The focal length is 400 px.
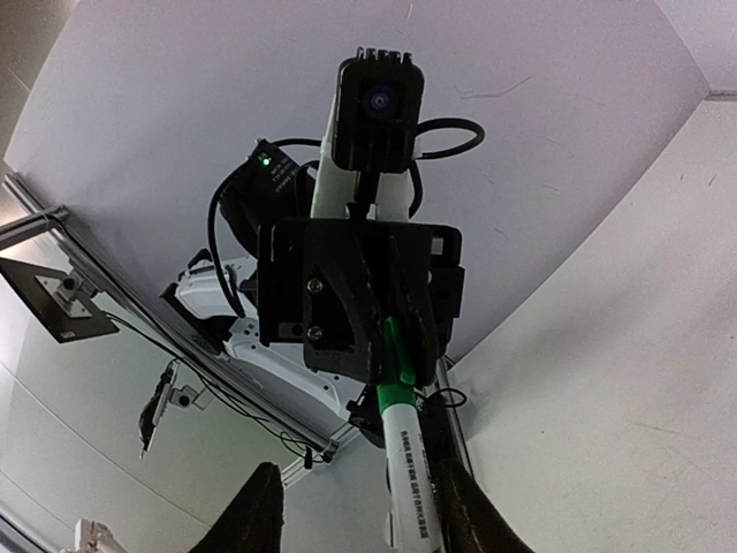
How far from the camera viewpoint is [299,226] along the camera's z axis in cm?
17.4

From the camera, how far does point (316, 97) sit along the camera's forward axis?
54.9 cm

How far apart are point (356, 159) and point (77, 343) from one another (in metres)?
1.349

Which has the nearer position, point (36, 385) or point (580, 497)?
point (580, 497)

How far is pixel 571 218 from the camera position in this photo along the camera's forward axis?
0.596 metres

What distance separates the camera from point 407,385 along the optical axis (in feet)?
0.363

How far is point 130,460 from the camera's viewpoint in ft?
4.187

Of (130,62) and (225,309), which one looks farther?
(130,62)

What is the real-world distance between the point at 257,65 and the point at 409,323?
1.817 feet

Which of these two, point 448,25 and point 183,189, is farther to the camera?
point 183,189

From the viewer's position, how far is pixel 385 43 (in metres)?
0.519

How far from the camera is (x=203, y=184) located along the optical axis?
59.8 centimetres

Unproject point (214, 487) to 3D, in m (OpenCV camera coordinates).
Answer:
(-0.552, 0.801, 1.303)

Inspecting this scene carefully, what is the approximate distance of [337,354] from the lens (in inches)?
5.86

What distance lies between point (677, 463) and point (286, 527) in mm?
706

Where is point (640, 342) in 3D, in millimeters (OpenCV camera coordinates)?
(321, 74, 370)

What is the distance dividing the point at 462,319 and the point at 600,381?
0.302 meters
